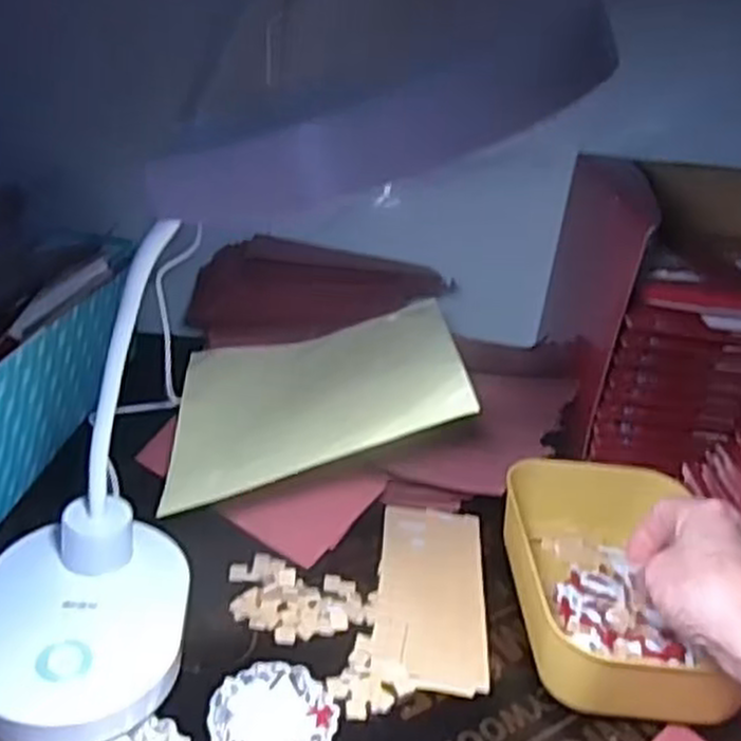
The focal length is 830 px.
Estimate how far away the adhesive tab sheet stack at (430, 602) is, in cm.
55.0
